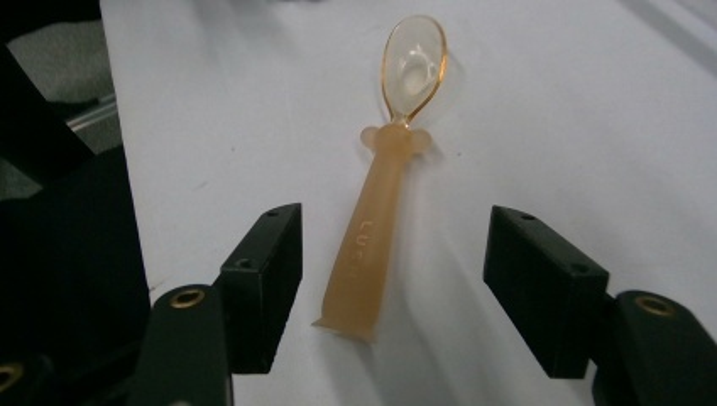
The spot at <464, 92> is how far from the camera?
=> The camera is 154 millimeters from the spot at <464, 92>.
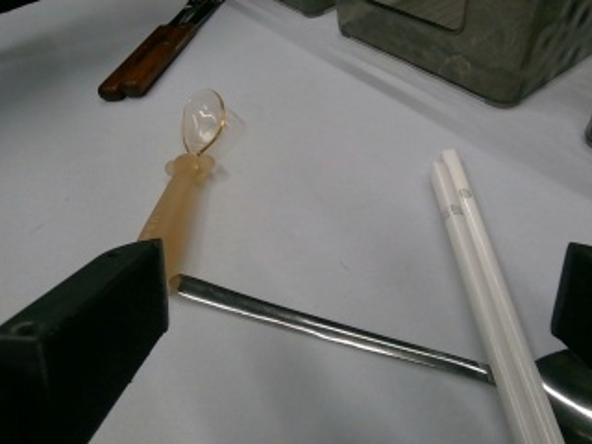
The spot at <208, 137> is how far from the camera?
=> The camera is 233 millimeters from the spot at <208, 137>.
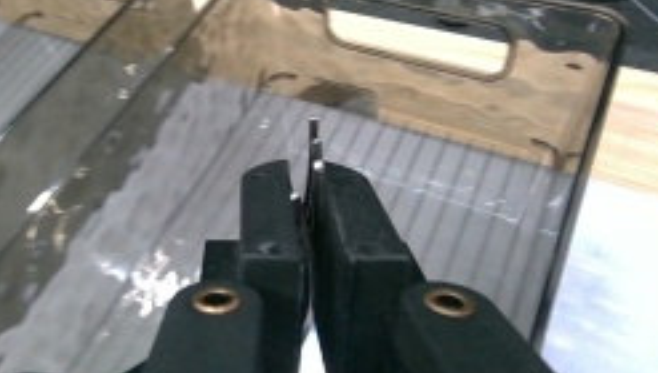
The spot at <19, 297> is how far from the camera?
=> The camera is 187 millimeters from the spot at <19, 297>.
